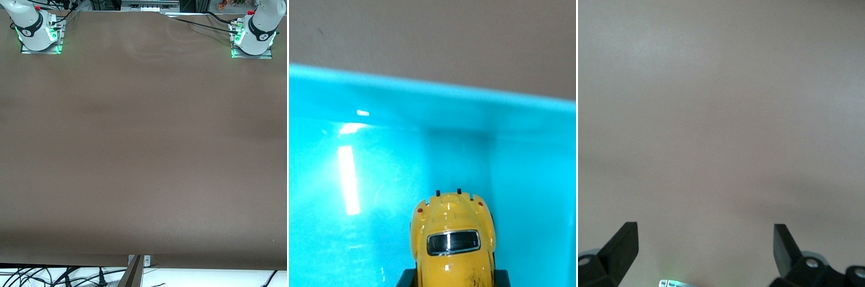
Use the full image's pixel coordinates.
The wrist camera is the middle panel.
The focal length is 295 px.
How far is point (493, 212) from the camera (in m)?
0.221
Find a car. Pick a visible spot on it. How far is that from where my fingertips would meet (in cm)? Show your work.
Where the fingertips would meet: at (454, 285), depth ≈ 16.4 cm
Car: at (454, 277), depth ≈ 13.9 cm
Forward = object depth − fingertip depth = 13.9 − 16.4 = -2.5 cm
Right of the fingertips ≈ 0.1 cm
Down from the fingertips ≈ -1.3 cm
Distance = √(forward² + right² + down²) = √((-2.5)² + 0.1² + (-1.3)²) = 2.8 cm
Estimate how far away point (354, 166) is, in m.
0.201
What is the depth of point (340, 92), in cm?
13.2
